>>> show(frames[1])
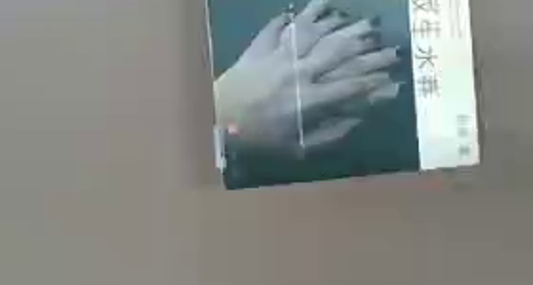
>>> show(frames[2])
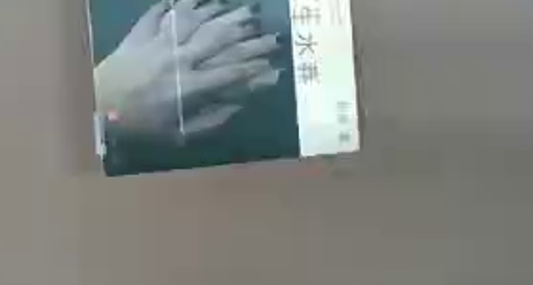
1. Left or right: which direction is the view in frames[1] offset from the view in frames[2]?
left
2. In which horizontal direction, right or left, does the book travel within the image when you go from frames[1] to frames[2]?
left
